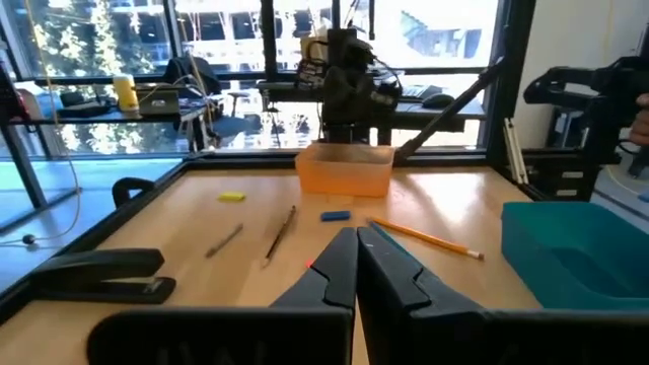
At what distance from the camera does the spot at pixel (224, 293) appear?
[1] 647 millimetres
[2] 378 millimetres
[2]
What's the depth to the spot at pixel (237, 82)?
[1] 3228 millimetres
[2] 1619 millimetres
[1]
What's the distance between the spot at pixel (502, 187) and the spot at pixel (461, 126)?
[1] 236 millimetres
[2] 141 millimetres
[1]
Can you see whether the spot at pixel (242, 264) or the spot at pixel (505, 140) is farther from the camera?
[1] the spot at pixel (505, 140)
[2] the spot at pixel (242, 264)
[1]
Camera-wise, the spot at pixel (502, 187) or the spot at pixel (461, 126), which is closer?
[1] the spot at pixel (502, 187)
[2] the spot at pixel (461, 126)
[1]
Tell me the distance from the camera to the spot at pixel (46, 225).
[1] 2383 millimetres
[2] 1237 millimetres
[1]
